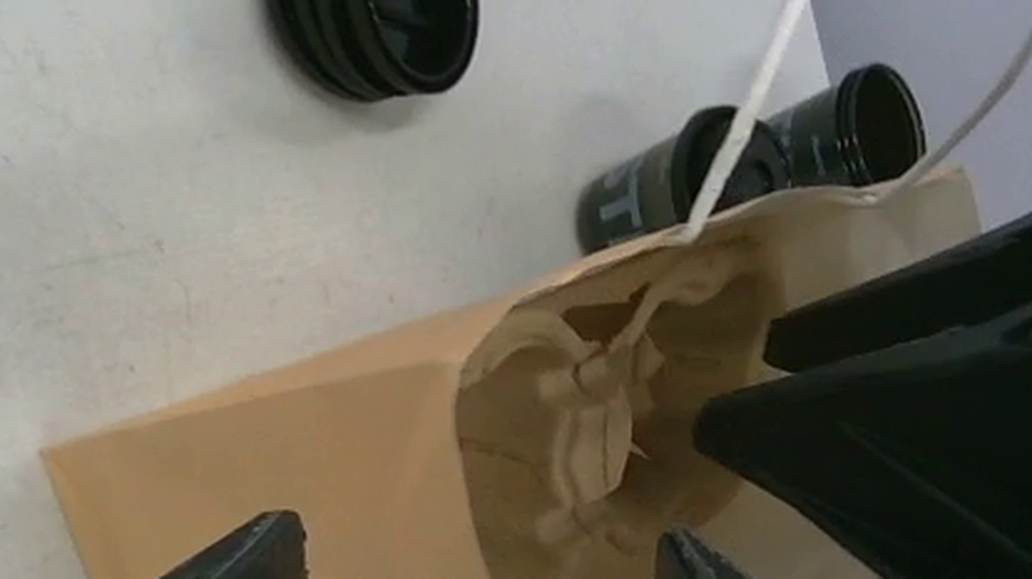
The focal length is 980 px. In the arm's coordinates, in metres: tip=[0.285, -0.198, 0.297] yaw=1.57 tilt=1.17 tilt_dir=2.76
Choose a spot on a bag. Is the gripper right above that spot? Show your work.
Bag: at (488, 465)
Where the gripper would land: (2, 550)
Offset right in the image ≈ 0.096 m
Offset up in the image ≈ 0.027 m
Image right, in the arm's axes = (cos(yaw), sin(yaw)) = (cos(1.57), sin(1.57)) = (0.001, 1.000)
Image up, in the arm's axes = (-sin(yaw), cos(yaw)) = (-1.000, 0.001)
Move = offset right × image right + offset up × image up = 0.096 × (0.001, 1.000) + 0.027 × (-1.000, 0.001) = (-0.027, 0.096) m
New position = tip + move = (0.285, -0.198) + (-0.027, 0.096) = (0.258, -0.102) m
Distance to move = √((-0.027)² + 0.096²) = 0.100 m
Lined up (within 0.02 m)? 0.100 ≥ 0.02, so no
